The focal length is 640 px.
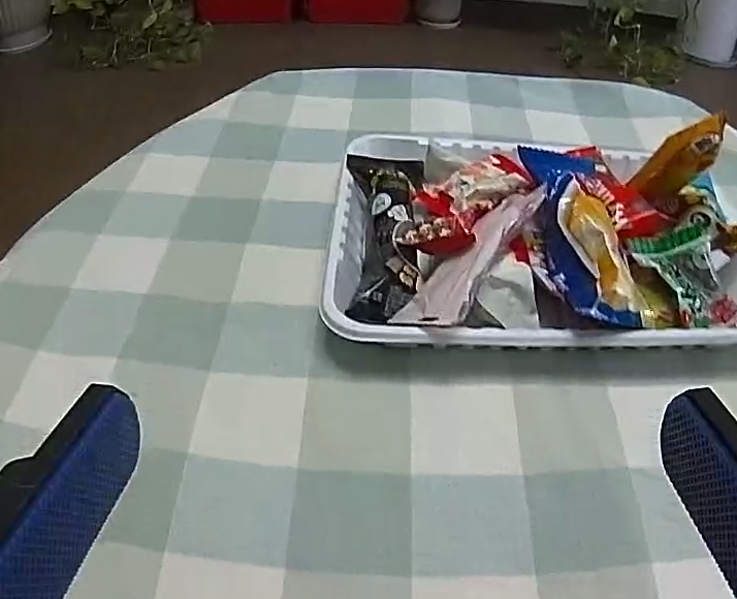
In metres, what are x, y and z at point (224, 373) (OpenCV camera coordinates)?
(-0.083, 0.044, 0.361)

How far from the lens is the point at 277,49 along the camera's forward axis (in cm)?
206.0

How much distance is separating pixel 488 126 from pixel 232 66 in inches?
62.44

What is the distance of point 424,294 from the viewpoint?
1.210ft

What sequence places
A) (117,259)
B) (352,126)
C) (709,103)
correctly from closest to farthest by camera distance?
(117,259), (352,126), (709,103)

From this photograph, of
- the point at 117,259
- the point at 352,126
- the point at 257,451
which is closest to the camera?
the point at 257,451

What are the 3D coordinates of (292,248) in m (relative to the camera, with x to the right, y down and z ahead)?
(-0.054, -0.036, 0.447)

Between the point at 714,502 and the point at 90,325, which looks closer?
the point at 714,502

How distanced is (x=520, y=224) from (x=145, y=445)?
0.25 meters

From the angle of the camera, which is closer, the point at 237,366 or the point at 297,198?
the point at 237,366

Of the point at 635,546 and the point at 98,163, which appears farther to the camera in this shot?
the point at 98,163

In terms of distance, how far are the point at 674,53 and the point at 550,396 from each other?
2166 mm

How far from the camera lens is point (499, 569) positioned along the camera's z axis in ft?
0.89

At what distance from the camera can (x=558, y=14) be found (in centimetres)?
220.2

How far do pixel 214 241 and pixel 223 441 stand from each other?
17.4cm

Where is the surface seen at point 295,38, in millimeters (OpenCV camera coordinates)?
(-269, -924, 2132)

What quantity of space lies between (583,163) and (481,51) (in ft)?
5.93

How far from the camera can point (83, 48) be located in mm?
2064

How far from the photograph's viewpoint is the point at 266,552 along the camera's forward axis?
0.28 meters

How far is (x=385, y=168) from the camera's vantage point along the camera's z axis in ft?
1.47

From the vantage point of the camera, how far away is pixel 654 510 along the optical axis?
0.943ft

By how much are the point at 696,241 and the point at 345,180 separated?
0.25 metres

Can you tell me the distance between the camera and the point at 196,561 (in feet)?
0.89
